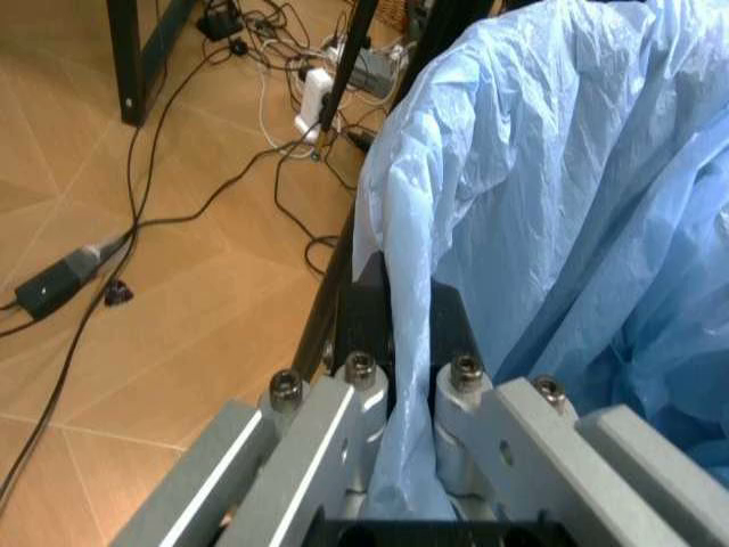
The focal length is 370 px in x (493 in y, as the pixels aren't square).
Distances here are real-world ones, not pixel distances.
line length the spot at pixel (437, 205) to the spot at pixel (324, 48) - 1648 mm
greater camera distance (the spot at pixel (26, 148), the spot at pixel (615, 149)) - the spot at pixel (26, 148)
estimated depth of the spot at pixel (394, 229) - 98 mm
camera range to the spot at pixel (324, 48) - 1588 mm
distance from camera to the spot at pixel (437, 205) - 121 mm
the spot at pixel (615, 149) distance from the spot at pixel (394, 229) - 108 mm
the spot at pixel (288, 205) z-depth - 1096 mm
camera range to the spot at pixel (697, 394) - 143 mm
